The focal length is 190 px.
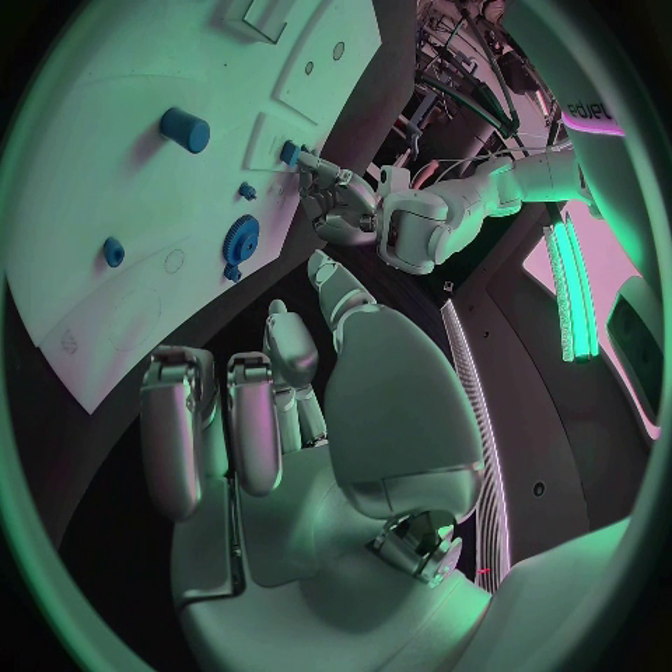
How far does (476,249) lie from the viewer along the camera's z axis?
236.1 cm

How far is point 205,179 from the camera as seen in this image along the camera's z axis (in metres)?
0.13

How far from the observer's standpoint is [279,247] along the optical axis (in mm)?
379

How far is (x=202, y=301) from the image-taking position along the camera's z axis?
0.23 m

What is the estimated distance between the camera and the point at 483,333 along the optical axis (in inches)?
72.39

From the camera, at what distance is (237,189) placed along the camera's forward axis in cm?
17.3

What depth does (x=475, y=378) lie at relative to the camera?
1667mm

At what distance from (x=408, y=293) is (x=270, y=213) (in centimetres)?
237.5

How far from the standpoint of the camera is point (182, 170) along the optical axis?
0.10 m

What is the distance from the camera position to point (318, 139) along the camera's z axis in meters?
0.23

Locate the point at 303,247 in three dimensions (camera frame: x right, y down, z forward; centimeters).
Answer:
(-8.0, -21.0, 53.2)

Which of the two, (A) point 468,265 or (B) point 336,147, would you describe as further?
(A) point 468,265

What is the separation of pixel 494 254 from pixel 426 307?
1387 mm

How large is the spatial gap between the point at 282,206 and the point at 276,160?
98 mm

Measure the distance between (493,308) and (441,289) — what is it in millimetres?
968

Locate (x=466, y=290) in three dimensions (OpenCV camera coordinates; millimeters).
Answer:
(2133, -568, 2470)

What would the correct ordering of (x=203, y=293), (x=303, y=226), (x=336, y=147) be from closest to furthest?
1. (x=203, y=293)
2. (x=336, y=147)
3. (x=303, y=226)

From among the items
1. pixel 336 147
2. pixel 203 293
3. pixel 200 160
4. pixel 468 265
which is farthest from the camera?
pixel 468 265

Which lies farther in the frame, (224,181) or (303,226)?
(303,226)

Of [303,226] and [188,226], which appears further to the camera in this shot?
[303,226]

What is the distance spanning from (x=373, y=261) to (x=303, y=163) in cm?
203.8

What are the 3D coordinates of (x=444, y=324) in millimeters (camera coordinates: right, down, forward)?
(1797, -148, 2660)

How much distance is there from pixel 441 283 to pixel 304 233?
115.34 inches
